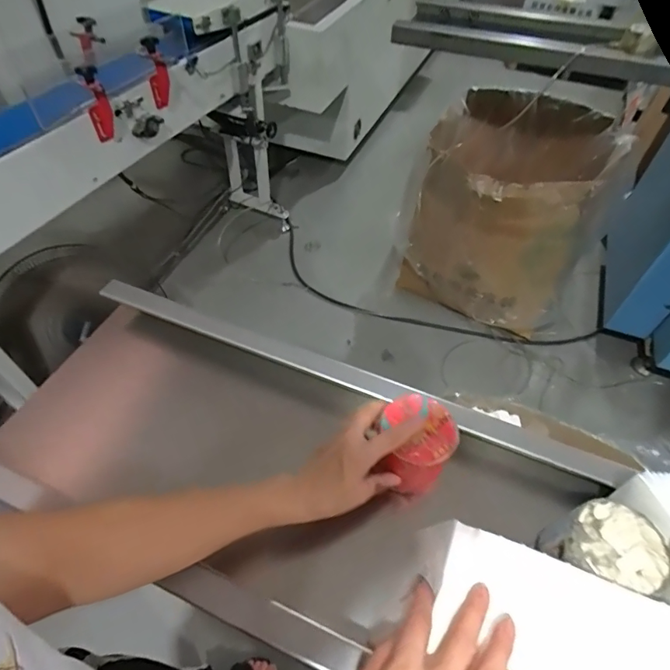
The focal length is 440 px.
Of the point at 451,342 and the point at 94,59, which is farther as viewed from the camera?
the point at 451,342

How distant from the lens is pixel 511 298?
5.302 ft

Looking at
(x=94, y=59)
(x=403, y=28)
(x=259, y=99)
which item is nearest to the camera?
(x=403, y=28)

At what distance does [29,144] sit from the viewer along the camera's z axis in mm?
982

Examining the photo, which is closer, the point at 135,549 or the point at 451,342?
the point at 135,549

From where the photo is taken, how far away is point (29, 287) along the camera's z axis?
1316mm

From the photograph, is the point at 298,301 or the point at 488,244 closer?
the point at 488,244

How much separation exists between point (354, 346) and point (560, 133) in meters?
1.128

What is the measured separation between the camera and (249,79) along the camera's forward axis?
1.669 meters

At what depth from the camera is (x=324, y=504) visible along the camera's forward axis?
0.427 metres

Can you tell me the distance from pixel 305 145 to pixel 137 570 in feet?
8.144

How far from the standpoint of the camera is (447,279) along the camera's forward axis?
1644 mm

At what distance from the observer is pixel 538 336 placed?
1.835 metres

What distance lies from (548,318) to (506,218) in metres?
0.465

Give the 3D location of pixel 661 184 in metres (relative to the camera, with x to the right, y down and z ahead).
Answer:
(1.282, -0.590, 1.720)

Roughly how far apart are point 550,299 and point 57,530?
1592 millimetres

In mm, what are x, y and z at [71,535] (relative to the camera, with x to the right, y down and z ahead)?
(-215, 163, 357)

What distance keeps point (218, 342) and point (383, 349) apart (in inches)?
48.21

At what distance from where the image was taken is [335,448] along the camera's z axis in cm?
44.9

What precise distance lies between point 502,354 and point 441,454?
1443 mm

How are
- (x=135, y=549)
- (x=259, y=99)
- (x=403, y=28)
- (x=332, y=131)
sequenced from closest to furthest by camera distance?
(x=135, y=549) → (x=403, y=28) → (x=259, y=99) → (x=332, y=131)

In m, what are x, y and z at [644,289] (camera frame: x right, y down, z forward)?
(1.069, -0.157, 1.514)

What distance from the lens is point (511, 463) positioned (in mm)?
567
